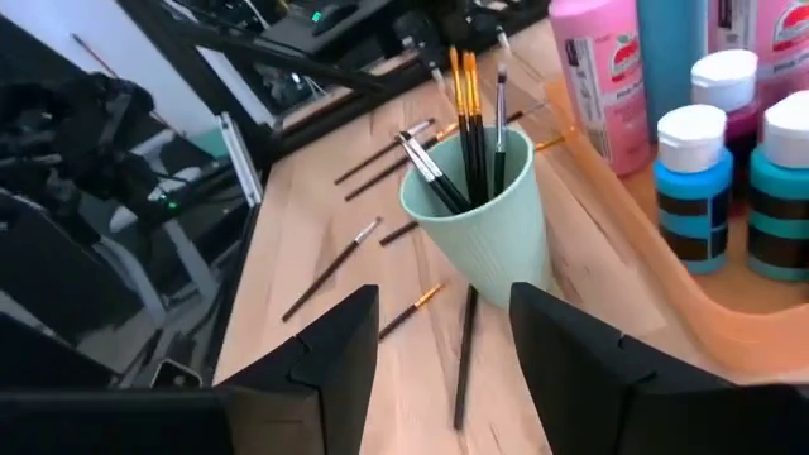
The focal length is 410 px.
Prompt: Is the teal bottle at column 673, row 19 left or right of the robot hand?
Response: right

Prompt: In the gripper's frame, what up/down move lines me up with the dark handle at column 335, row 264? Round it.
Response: down: 12cm

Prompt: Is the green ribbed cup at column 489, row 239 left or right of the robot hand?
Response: right

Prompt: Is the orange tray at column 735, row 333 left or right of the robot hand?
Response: right

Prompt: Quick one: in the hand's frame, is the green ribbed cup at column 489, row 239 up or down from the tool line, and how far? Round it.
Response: down: 3cm

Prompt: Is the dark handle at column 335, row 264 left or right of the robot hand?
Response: left

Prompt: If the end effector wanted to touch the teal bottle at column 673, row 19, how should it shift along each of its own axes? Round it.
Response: right: 15cm, up: 9cm, forward: 18cm

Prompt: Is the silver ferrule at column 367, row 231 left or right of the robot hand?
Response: left

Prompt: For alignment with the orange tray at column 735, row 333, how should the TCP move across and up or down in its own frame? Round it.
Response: right: 12cm, down: 4cm

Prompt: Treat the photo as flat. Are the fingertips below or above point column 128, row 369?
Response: above

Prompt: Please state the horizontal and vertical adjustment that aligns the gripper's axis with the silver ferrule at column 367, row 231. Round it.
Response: left: 6cm, down: 10cm

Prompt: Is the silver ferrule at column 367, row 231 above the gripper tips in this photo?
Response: yes

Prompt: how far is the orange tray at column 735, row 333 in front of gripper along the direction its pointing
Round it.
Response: about 5cm

